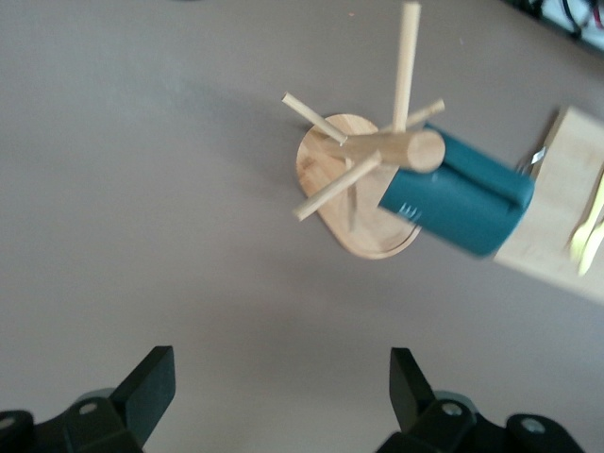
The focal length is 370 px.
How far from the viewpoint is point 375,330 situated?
1.878ft

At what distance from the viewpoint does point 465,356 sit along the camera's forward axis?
61.0cm

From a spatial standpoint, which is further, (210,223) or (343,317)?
(343,317)

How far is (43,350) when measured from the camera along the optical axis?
0.502 meters

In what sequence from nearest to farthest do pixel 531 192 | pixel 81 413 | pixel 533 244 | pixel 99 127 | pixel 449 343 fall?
1. pixel 81 413
2. pixel 531 192
3. pixel 99 127
4. pixel 533 244
5. pixel 449 343

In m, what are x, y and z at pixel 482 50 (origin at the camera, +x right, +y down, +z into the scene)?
(0.244, -0.247, 0.497)

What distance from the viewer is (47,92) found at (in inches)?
17.02

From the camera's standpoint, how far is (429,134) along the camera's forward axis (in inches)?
8.53

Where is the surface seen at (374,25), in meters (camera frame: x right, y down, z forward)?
(0.089, -0.265, 0.470)

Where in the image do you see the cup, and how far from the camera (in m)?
[465, 200], 0.265 m

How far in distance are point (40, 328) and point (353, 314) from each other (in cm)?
44.0

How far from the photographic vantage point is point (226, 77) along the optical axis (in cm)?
45.8

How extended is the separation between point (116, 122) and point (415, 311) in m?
0.502

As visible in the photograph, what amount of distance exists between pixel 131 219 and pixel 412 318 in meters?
0.439

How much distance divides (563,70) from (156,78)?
56.0 cm

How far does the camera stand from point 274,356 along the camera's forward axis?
1.825 ft

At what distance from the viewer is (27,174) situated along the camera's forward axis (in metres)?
0.449

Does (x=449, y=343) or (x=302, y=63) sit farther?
(x=449, y=343)
